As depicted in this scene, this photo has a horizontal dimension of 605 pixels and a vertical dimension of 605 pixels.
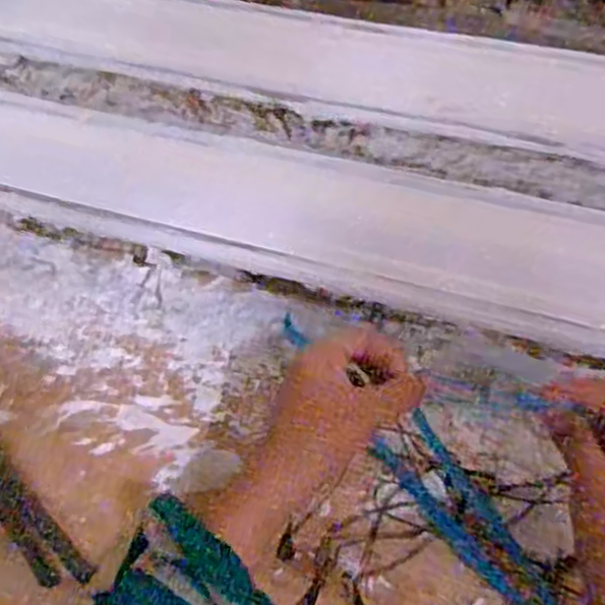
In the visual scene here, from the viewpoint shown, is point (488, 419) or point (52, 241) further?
point (52, 241)

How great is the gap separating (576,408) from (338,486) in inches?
6.54

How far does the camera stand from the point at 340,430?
1.578ft

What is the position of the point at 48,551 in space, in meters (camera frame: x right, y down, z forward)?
(-0.153, 0.149, 0.422)

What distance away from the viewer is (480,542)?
450 mm

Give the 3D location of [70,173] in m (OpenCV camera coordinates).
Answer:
(-0.212, -0.117, 0.649)

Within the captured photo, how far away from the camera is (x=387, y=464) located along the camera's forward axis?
472 mm

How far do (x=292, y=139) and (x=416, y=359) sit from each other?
0.249 m

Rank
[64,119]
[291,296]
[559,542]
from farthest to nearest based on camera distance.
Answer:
1. [64,119]
2. [291,296]
3. [559,542]

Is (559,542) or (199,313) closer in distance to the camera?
(559,542)

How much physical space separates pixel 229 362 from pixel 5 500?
0.577 feet

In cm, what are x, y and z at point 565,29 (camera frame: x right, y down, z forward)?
(44.6, -47.2, 137.3)

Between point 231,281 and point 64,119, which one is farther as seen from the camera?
point 64,119

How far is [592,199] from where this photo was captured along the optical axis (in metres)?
0.639

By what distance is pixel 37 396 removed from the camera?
1.618ft

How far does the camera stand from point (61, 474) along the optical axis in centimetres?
45.5

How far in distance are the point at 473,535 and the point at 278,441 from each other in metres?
0.127

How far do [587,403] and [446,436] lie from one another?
0.094 metres

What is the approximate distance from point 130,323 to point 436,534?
0.839 feet

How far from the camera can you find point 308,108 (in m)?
0.649

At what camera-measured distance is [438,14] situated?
1.476 metres

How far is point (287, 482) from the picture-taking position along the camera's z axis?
0.459 meters

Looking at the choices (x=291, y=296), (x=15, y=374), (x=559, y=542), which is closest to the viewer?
(x=559, y=542)
